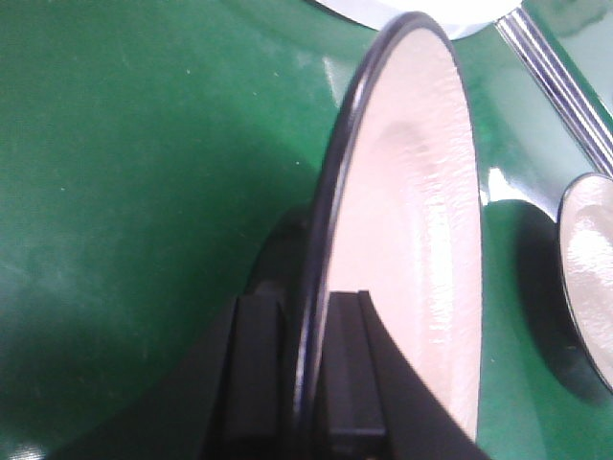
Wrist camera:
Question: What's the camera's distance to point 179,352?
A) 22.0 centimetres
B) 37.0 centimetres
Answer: A) 22.0 centimetres

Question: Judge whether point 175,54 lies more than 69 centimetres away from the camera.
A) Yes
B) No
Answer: B) No

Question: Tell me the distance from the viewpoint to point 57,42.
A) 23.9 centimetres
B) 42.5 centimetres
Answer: A) 23.9 centimetres

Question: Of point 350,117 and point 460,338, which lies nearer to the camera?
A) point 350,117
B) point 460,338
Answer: A) point 350,117

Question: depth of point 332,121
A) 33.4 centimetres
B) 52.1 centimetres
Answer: A) 33.4 centimetres

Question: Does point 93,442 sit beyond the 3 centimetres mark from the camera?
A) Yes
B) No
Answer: A) Yes

